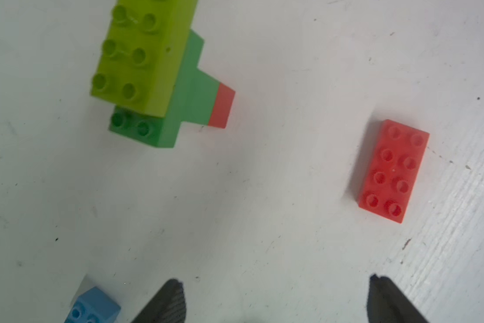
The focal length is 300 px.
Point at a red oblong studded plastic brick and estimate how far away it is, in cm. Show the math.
Location: (402, 142)
Edge pixels: (378, 214), (407, 126)
Span in the image = sqrt((407 - 378)^2 + (214 - 126)^2) = 93 px
Real span ≈ 6.3 cm
Distance from the camera = focal length * real span / span in the image = 300 * 6.3 / 93 = 20.3 cm
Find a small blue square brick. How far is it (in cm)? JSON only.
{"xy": [93, 313], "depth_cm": 24.2}
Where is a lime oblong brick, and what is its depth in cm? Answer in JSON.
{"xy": [143, 47], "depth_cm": 14.0}
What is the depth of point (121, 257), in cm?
26.2
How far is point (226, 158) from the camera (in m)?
0.25
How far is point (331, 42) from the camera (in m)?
0.24
